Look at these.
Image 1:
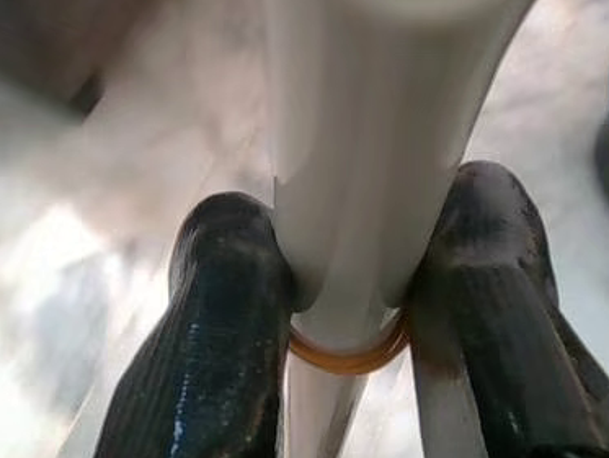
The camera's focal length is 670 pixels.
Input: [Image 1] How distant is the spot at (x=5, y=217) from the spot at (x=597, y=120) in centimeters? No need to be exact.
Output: 76cm
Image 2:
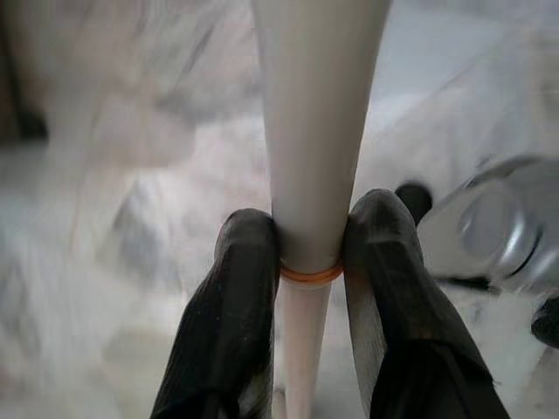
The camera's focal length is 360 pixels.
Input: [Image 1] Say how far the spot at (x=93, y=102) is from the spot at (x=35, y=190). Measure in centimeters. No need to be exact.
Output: 14cm
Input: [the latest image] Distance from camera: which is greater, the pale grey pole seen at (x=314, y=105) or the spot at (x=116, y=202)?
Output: the spot at (x=116, y=202)
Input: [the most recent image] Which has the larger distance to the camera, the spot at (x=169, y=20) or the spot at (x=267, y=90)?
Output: the spot at (x=169, y=20)
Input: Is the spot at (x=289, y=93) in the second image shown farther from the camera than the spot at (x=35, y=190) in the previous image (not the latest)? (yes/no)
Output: no
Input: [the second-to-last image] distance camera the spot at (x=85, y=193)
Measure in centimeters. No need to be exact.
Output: 84cm
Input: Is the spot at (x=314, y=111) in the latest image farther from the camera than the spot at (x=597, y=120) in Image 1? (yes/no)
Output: no
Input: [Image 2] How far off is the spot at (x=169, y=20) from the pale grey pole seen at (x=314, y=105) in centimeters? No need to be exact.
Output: 67cm
